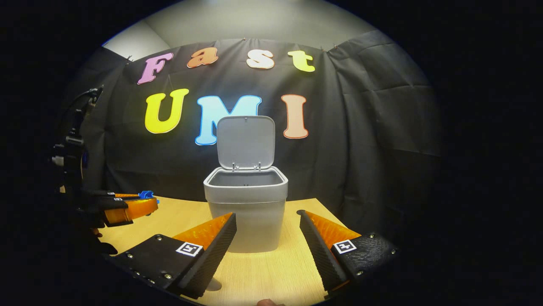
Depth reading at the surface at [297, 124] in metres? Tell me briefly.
0.723 metres from the camera.
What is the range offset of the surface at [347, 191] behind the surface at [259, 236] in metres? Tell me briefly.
About 0.441 metres further away.
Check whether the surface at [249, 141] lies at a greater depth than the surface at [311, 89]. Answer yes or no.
no
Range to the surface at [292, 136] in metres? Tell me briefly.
Depth: 0.724 metres.
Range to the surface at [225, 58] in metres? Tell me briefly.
0.591 metres from the camera.
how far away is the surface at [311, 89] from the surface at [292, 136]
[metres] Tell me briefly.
Around 0.372 metres, point to point.
